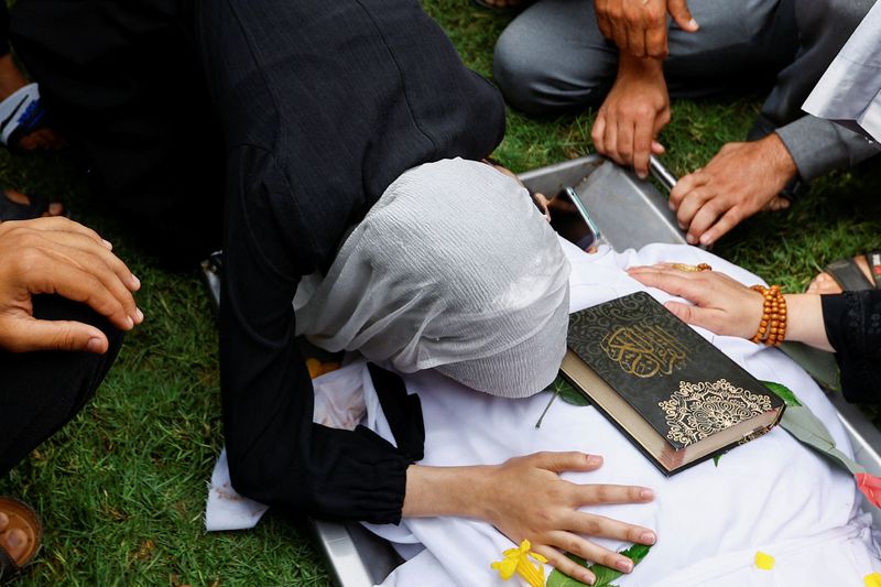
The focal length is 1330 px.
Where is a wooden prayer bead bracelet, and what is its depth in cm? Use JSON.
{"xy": [771, 316], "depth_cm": 144.0}
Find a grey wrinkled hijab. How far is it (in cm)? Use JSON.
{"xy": [448, 282], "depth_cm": 119.8}
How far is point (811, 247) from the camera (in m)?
1.770
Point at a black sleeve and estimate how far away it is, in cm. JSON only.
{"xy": [283, 376], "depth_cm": 129.4}
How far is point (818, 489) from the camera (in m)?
1.303
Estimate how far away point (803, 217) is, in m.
1.792
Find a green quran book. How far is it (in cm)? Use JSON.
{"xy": [664, 382], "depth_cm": 131.3}
